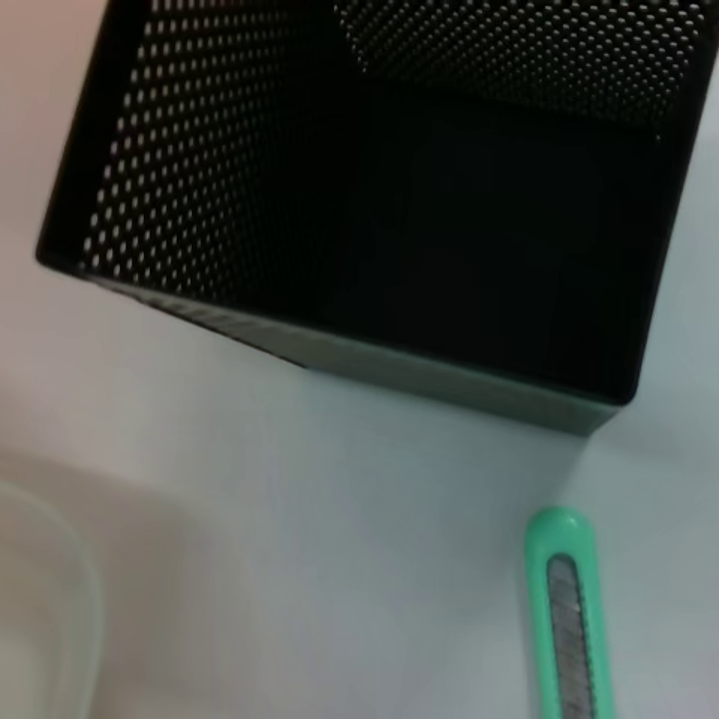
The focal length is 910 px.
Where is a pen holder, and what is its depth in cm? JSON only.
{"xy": [384, 195], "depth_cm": 22.0}
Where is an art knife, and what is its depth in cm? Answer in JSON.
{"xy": [571, 623], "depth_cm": 20.1}
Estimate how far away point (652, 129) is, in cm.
20.8
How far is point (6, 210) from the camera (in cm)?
23.7
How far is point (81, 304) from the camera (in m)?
0.231
